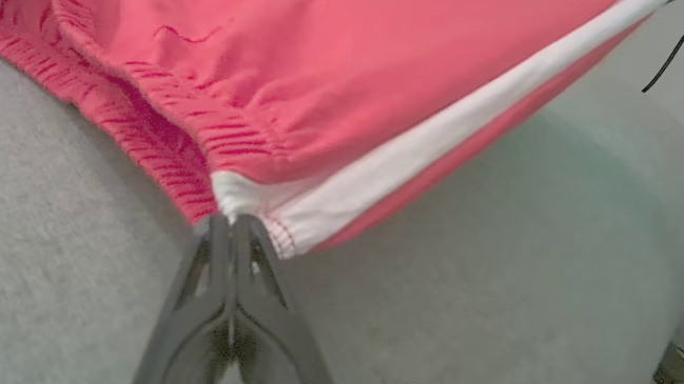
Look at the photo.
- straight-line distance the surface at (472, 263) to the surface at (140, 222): 0.138 metres.
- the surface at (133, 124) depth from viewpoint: 0.162 metres.
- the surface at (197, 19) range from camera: 0.186 metres.
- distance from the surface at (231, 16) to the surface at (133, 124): 0.058 metres.
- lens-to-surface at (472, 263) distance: 0.230 metres.
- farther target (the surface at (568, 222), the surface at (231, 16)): The surface at (568, 222).
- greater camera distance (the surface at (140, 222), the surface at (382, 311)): The surface at (382, 311).
